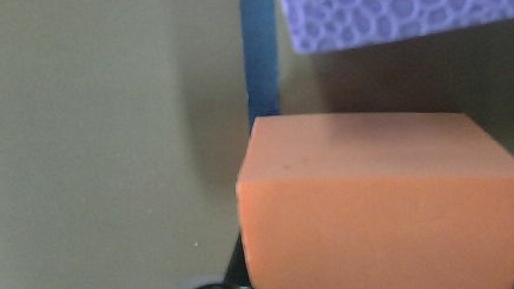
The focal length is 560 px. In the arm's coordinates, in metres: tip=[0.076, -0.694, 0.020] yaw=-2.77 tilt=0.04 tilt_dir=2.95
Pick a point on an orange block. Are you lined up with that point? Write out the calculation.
Orange block: pixel (386, 221)
Spot straight below the gripper: (371, 242)
Offset right in the image ≈ 0.000 m
Offset up in the image ≈ 0.025 m
Image right, in the arm's axes = (cos(yaw), sin(yaw)) = (cos(-2.77), sin(-2.77)) = (-0.932, -0.363)
Image up, in the arm's axes = (-sin(yaw), cos(yaw)) = (0.363, -0.932)
Move = offset right · image right + offset up · image up = 0.000 · (-0.932, -0.363) + 0.025 · (0.363, -0.932) = (0.009, -0.023) m
Goal = tip + move = (0.076, -0.694) + (0.009, -0.023) = (0.085, -0.717) m
Length of the move = √(0.009² + (-0.023)²) = 0.025 m
Lined up (within 0.02 m)? 0.025 ≥ 0.02, so no
